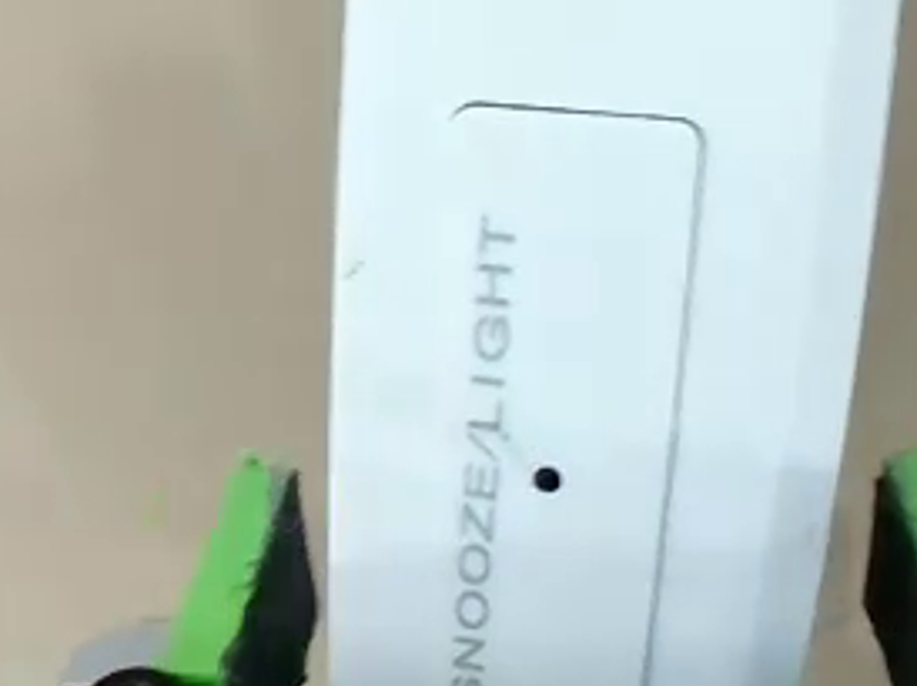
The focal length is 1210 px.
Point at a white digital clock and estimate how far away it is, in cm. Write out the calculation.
Location: (610, 21)
Endpoints: (333, 305), (858, 340)
Span in the image = √((858 - 333)² + (340 - 305)²) = 526 px
True span ≈ 4.6 cm
Depth = focal length × true span / span in the image = 1210 × 4.6 / 526 = 10.6 cm
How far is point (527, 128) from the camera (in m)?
0.10
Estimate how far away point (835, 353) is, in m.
0.10
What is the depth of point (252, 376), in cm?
18.3
